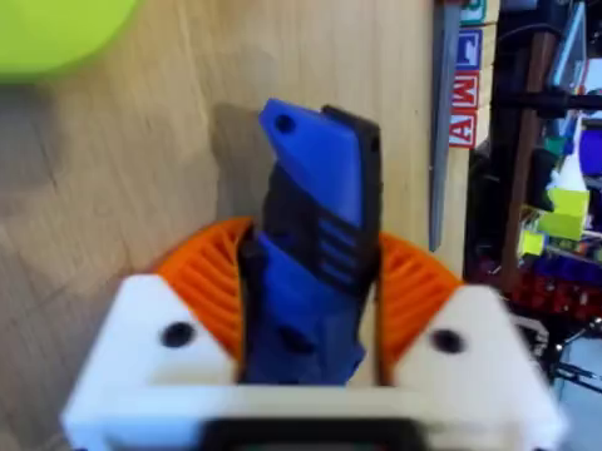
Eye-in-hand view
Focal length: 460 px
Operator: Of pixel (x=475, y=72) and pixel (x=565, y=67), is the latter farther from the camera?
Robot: yes
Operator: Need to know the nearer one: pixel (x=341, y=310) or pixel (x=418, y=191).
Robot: pixel (x=341, y=310)
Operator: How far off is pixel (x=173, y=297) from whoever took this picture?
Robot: 6.2 inches
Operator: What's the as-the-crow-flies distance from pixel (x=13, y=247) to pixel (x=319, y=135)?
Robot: 4.0 inches
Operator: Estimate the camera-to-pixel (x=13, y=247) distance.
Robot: 5.2 inches
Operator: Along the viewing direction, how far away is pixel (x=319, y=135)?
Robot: 6.4 inches
